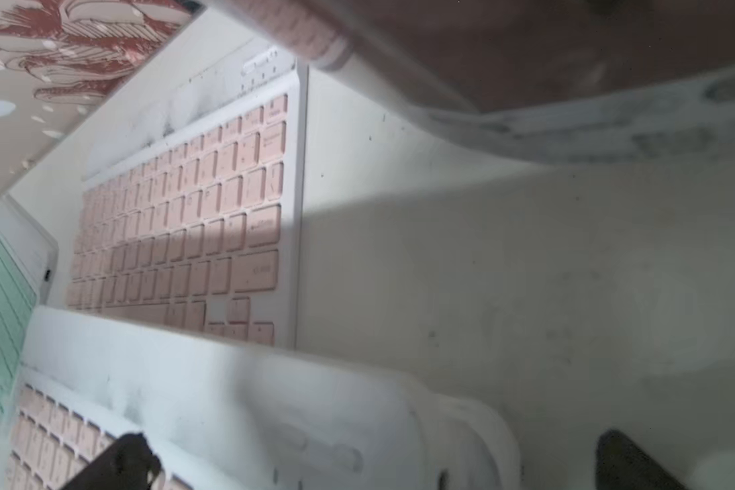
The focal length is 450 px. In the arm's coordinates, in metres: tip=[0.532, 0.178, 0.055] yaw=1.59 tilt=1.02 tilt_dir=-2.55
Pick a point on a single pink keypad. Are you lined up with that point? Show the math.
Single pink keypad: at (205, 231)
Spot straight below the gripper: (374, 455)
Error right in the picture ≈ -0.128 m
Error up in the picture ≈ 0.071 m
Picture right, in the arm's axes = (cos(yaw), sin(yaw)) = (cos(1.59), sin(1.59)) = (-0.019, 1.000)
Picture up, in the arm's axes = (-sin(yaw), cos(yaw)) = (-1.000, -0.019)
Move = error right × picture right + error up × picture up = -0.128 × (-0.019, 1.000) + 0.071 × (-1.000, -0.019) = (-0.069, -0.129) m
Target = tip + move = (0.532, 0.178) + (-0.069, -0.129) = (0.463, 0.049) m
Distance to move = √((-0.069)² + (-0.129)²) = 0.146 m
Lined up (within 0.02 m)? 0.146 ≥ 0.02, so no
